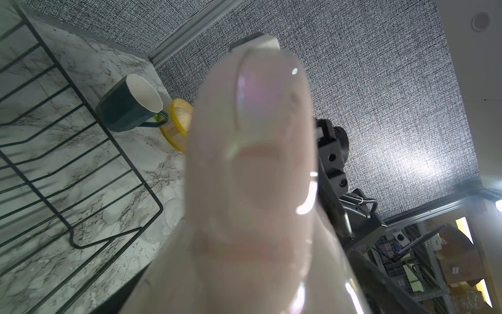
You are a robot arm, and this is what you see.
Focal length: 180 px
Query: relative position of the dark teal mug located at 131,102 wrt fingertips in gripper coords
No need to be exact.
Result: 0.24 metres to the left, 0.03 metres up, 0.28 metres forward
